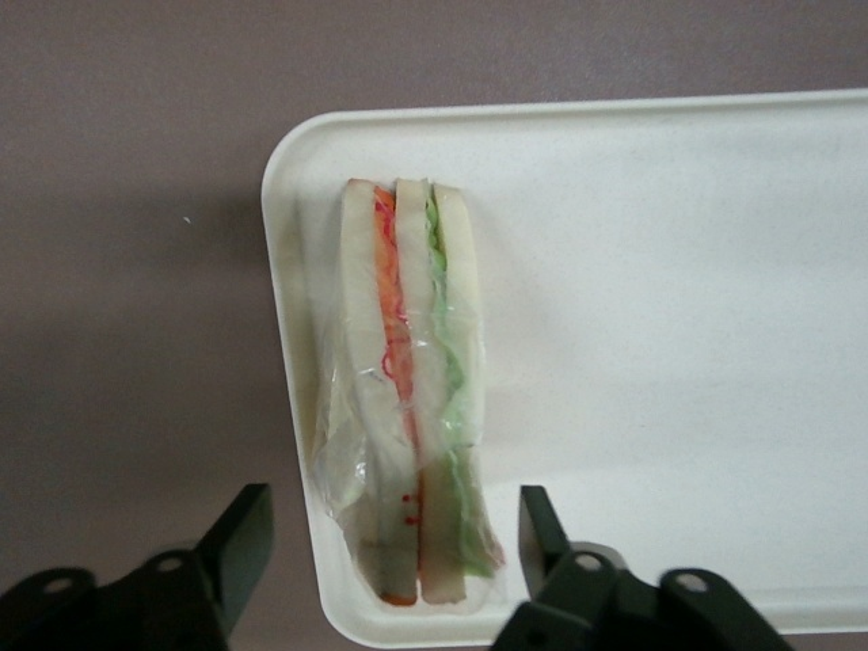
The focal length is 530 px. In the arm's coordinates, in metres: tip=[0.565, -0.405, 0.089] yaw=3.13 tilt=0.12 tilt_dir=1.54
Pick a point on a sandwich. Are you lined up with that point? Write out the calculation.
Sandwich: at (414, 393)
Spot straight below the gripper: (398, 501)
Gap right in the image ≈ 0.005 m
Gap up in the image ≈ 0.031 m
Image right, in the arm's axes = (cos(yaw), sin(yaw)) = (cos(3.13), sin(3.13)) = (-1.000, 0.012)
Image up, in the arm's axes = (-sin(yaw), cos(yaw)) = (-0.012, -1.000)
Move = gap right × image right + gap up × image up = 0.005 × (-1.000, 0.012) + 0.031 × (-0.012, -1.000) = (-0.005, -0.031) m
Target = tip + move = (0.565, -0.405) + (-0.005, -0.031) = (0.560, -0.436) m
Distance to move = √((-0.005)² + (-0.031)²) = 0.031 m
Lined up (within 0.02 m)? 0.031 ≥ 0.02, so no
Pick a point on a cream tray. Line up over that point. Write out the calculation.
Cream tray: at (678, 339)
Spot straight below the gripper: (398, 501)
Gap right in the image ≈ 0.120 m
Gap up in the image ≈ 0.026 m
Image right, in the arm's axes = (cos(yaw), sin(yaw)) = (cos(3.13), sin(3.13)) = (-1.000, 0.012)
Image up, in the arm's axes = (-sin(yaw), cos(yaw)) = (-0.012, -1.000)
Move = gap right × image right + gap up × image up = 0.120 × (-1.000, 0.012) + 0.026 × (-0.012, -1.000) = (-0.120, -0.025) m
Target = tip + move = (0.565, -0.405) + (-0.120, -0.025) = (0.445, -0.430) m
Distance to move = √((-0.120)² + (-0.025)²) = 0.123 m
Already lined up (within 0.02 m)? 0.123 ≥ 0.02, so no
